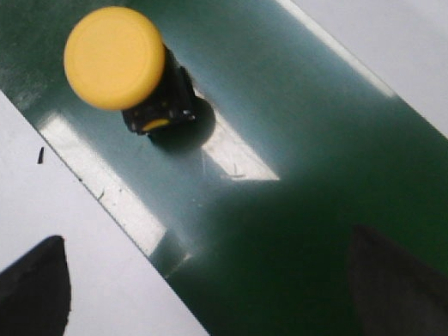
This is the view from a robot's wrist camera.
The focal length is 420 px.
Work out how much the end effector should move sideways and vertically to point at the yellow button at pixel [114, 54].
=> Lining up the fingers on the yellow button at pixel [114, 54] means moving them 1.3 in to the left and 2.0 in up.
remaining TCP advance to the yellow button at pixel [114, 54]?
=> Looking down the gripper's axis, the fingertips are behind the yellow button at pixel [114, 54] by 1.8 in.
